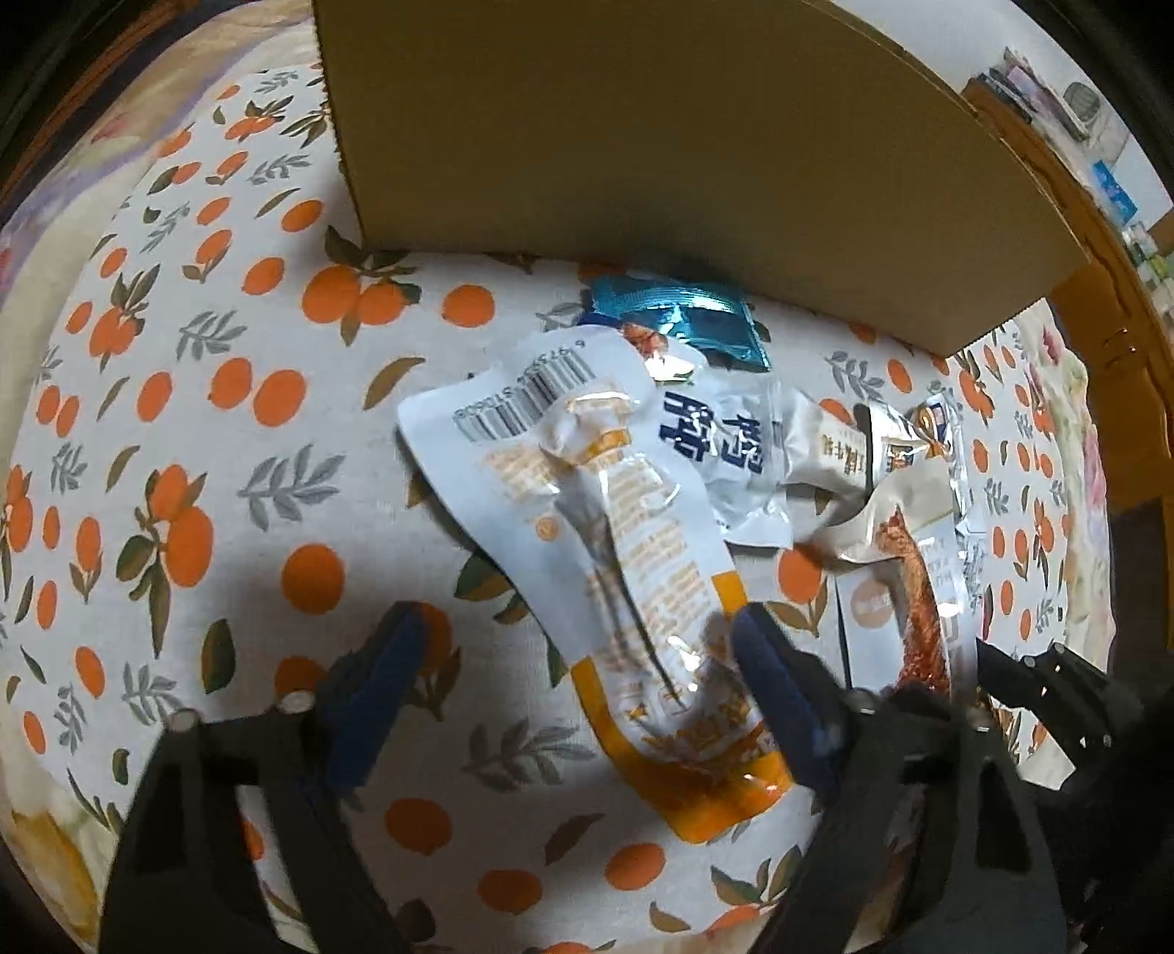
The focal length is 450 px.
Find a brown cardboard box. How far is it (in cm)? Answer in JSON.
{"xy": [768, 147], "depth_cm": 9.5}
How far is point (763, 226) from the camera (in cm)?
13.0
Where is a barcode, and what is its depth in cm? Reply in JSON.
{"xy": [552, 376], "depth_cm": 12.2}
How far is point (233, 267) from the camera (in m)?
0.13
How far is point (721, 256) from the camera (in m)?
0.15
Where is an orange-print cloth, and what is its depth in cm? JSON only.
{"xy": [218, 511], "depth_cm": 11.2}
